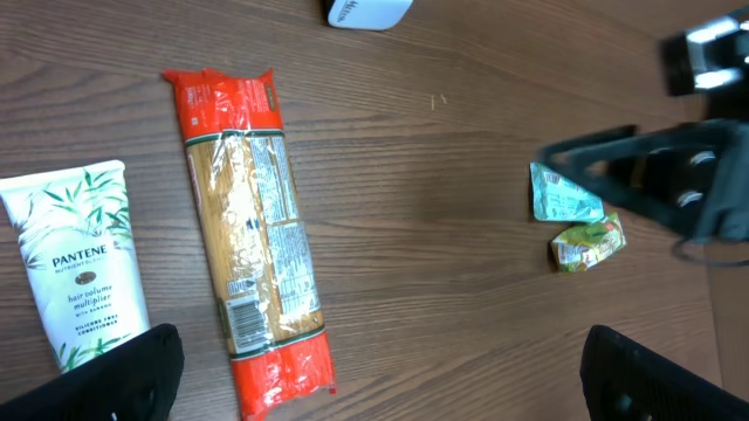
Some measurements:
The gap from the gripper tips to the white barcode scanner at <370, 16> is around 393 millimeters.
